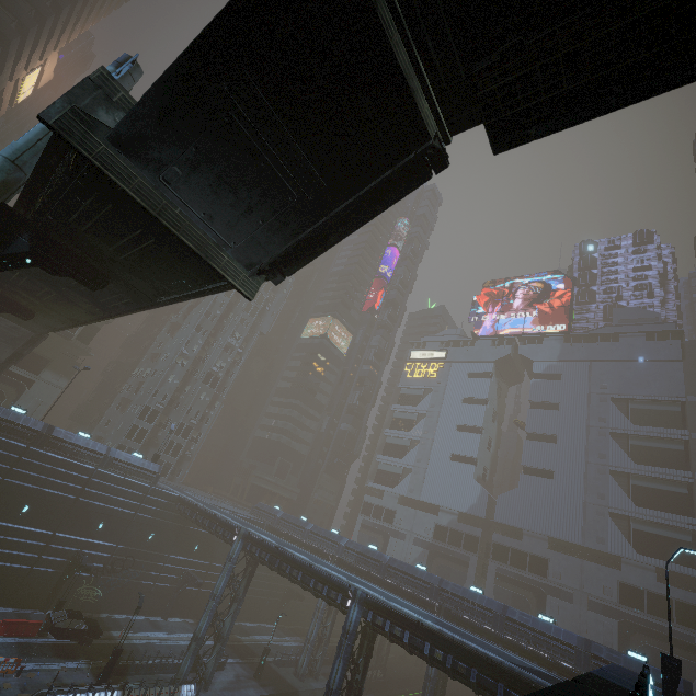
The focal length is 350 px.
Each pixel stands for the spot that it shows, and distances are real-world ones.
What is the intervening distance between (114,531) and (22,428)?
13.5 m

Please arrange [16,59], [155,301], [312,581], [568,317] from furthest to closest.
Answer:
[568,317]
[16,59]
[312,581]
[155,301]

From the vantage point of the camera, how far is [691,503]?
156 feet

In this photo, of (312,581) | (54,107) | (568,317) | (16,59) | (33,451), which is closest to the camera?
(54,107)

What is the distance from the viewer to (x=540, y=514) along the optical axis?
54.1 metres

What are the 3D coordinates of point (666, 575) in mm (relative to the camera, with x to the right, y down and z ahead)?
(12691, 9056, 13965)

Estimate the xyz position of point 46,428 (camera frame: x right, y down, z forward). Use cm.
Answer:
(-2808, 742, 3264)

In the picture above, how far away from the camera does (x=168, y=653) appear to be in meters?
32.3

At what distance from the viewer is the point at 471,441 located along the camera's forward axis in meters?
66.5

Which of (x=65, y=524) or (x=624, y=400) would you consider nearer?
(x=65, y=524)

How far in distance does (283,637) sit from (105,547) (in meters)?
27.3

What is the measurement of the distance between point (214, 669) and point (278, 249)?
36.8 meters

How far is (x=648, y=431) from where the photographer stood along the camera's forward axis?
172 ft

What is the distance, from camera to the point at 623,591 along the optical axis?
148ft

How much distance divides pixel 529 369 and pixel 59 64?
395 ft

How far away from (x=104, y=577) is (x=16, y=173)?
3988 centimetres

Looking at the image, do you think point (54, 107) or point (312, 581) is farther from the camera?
point (312, 581)

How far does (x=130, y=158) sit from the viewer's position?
304 inches

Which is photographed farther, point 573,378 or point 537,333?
point 537,333

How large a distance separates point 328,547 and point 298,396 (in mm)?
36448

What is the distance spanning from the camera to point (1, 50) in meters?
42.8

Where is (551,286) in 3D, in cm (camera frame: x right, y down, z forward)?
(4361, -1320, 7507)

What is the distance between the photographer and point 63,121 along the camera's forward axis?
6.89 metres
